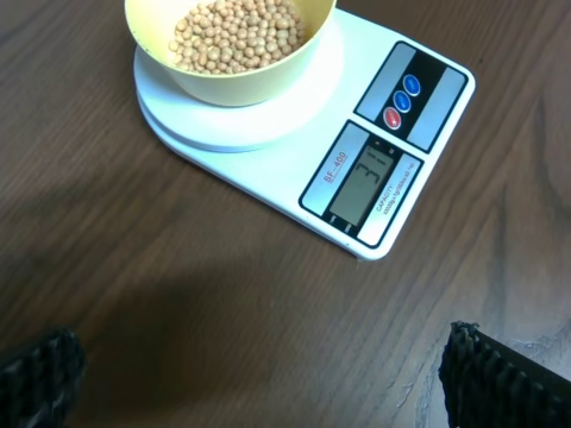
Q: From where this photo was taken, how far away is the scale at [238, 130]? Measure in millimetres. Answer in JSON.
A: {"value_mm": 240}
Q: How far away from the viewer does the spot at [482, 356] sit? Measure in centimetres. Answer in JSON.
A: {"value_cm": 8.6}
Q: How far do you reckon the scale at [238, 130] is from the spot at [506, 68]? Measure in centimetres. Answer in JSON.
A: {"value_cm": 20.2}
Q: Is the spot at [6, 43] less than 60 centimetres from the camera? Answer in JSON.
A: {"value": true}
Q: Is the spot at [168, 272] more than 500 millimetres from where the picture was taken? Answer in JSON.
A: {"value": false}
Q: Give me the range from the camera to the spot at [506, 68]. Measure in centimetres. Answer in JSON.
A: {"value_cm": 28.7}
